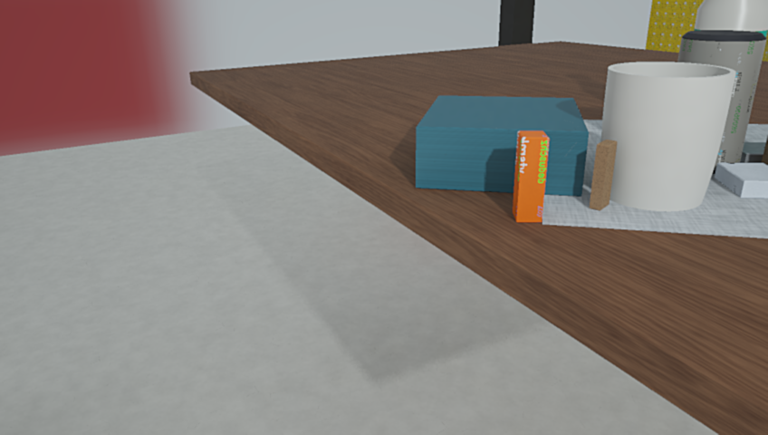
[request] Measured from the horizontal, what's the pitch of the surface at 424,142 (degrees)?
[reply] 90 degrees
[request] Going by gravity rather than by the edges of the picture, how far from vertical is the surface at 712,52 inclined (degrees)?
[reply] 0 degrees
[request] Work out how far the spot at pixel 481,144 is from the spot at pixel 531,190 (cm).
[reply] 7.6 cm
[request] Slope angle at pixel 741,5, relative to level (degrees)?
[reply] 62 degrees
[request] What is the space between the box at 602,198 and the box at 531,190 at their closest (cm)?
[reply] 4.2 cm
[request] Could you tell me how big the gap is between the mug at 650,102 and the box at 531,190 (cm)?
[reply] 6.4 cm
